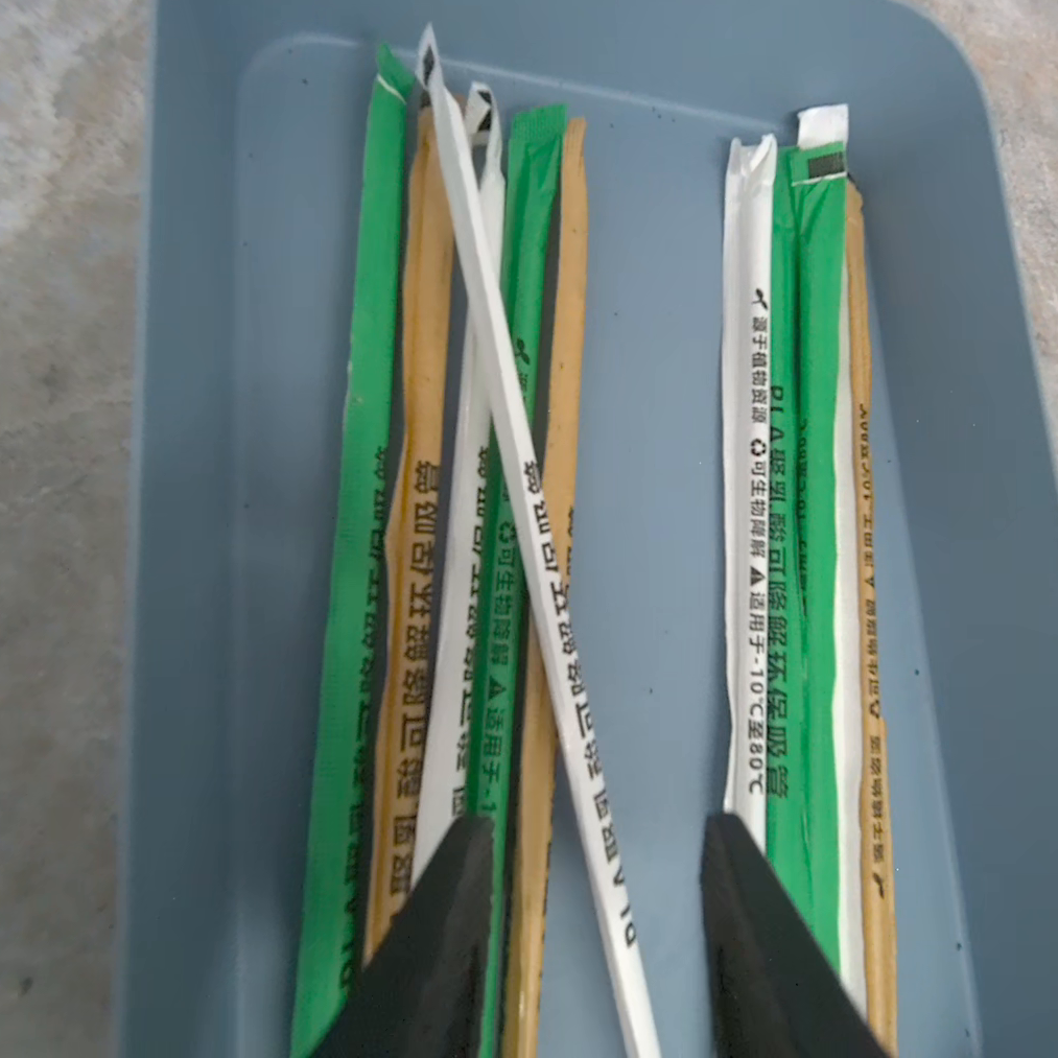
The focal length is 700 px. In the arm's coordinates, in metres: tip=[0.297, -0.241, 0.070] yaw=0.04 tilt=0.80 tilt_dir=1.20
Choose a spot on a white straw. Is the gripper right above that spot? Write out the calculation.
White straw: pixel (490, 371)
Spot straight below the gripper: (517, 776)
Error right in the picture ≈ -0.010 m
Error up in the picture ≈ 0.072 m
Picture right, in the arm's axes = (cos(yaw), sin(yaw)) = (cos(0.04), sin(0.04)) = (0.999, 0.040)
Picture up, in the arm's axes = (-sin(yaw), cos(yaw)) = (-0.040, 0.999)
Move = error right × picture right + error up × picture up = -0.010 × (0.999, 0.040) + 0.072 × (-0.040, 0.999) = (-0.013, 0.072) m
New position = tip + move = (0.297, -0.241) + (-0.013, 0.072) = (0.284, -0.169) m
Distance to move = √((-0.013)² + 0.072²) = 0.073 m
Lined up (within 0.02 m)? 0.073 ≥ 0.02, so no
